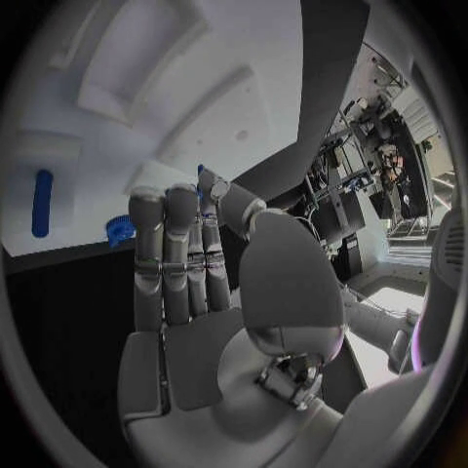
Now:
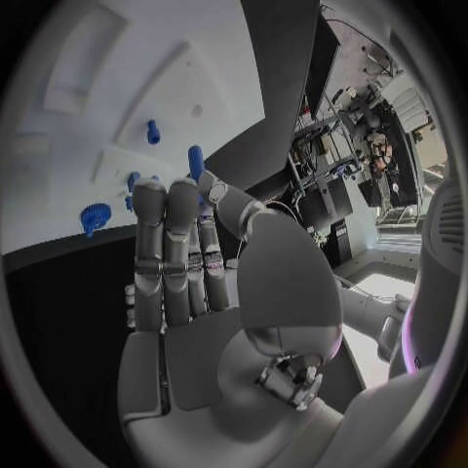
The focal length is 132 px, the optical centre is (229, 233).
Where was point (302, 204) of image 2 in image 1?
[316, 217]
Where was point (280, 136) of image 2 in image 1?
[305, 156]
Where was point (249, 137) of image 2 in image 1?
[278, 159]
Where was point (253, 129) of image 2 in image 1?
[284, 151]
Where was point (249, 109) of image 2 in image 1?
[285, 135]
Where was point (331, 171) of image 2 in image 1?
[343, 184]
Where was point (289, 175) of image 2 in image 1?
[303, 188]
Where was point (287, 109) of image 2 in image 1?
[316, 134]
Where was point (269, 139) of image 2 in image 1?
[295, 160]
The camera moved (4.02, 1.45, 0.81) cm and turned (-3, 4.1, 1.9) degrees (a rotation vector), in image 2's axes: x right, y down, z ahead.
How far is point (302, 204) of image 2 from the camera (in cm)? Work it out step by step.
Match in image 1: (316, 217)
Lens distortion: too large to triangulate
Estimated depth: about 110.9 cm
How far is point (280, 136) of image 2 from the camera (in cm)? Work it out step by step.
Match in image 1: (305, 156)
Lens distortion: too large to triangulate
Estimated depth: about 26.7 cm
